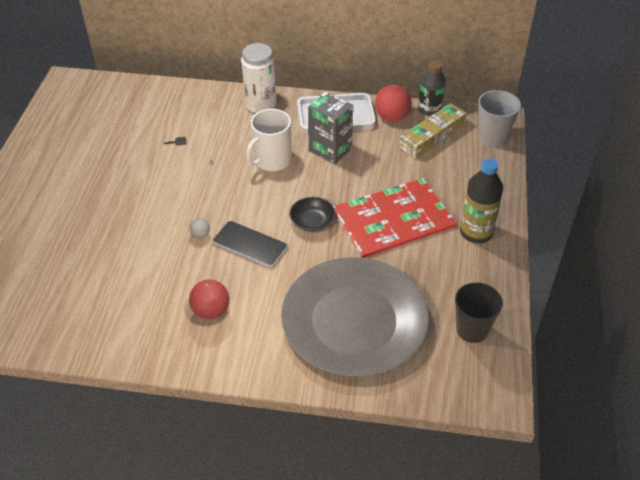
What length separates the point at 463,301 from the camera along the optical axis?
146.8 centimetres

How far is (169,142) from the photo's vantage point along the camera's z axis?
5.999 ft

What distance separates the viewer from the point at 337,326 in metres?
1.49

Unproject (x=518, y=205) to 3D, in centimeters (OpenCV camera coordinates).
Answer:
(41.1, -7.1, 169.7)

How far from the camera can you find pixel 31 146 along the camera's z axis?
182.6cm

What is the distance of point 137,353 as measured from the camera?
1456 mm

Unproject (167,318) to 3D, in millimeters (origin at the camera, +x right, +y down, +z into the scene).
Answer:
(-280, 144, 1507)

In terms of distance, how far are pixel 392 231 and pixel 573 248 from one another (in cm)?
71.6

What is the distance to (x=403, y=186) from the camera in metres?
1.72

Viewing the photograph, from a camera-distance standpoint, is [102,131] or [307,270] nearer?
[307,270]

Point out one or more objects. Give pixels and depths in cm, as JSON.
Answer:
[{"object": "bottle", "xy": [431, 89], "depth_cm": 183.3}, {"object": "mug", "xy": [270, 145], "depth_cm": 171.4}]

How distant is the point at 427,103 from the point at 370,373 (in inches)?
28.69

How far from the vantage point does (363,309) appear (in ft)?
4.97

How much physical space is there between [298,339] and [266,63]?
0.67 metres

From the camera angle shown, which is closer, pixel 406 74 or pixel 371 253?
pixel 371 253

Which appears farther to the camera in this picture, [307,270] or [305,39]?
[305,39]

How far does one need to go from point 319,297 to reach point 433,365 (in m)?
0.25

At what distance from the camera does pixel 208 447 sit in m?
2.31
